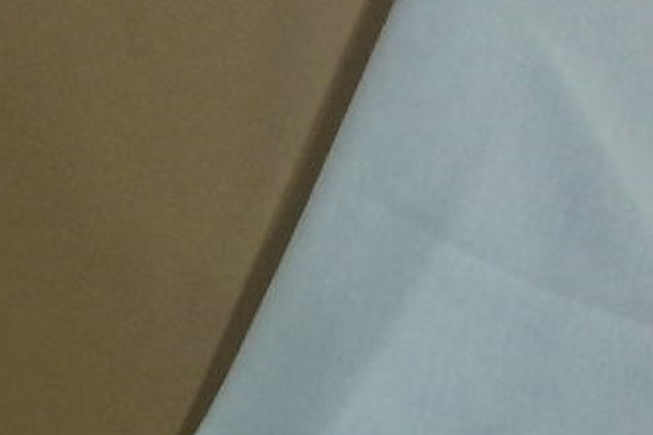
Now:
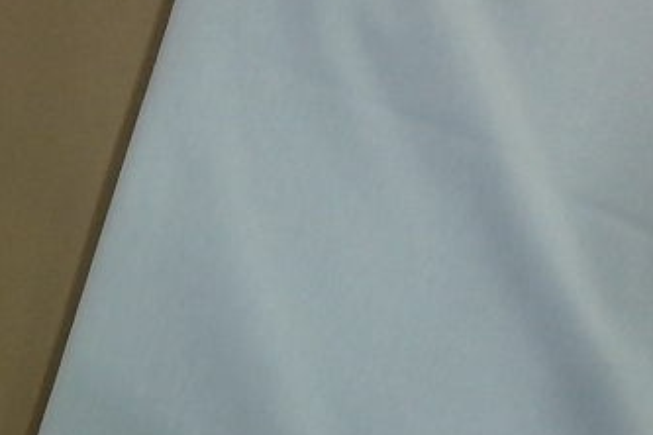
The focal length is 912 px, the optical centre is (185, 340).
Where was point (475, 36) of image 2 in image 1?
out of view
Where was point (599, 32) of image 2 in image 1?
out of view
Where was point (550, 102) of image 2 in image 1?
out of view
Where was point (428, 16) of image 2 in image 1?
out of view
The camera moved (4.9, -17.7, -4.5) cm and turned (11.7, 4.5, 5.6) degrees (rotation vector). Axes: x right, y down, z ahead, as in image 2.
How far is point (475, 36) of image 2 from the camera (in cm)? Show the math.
Same point in image 1: out of view, so can't triangulate
Depth by eye: about 30.7 cm
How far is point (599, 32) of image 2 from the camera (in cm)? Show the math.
Same point in image 1: out of view, so can't triangulate
Depth by eye: about 31.9 cm
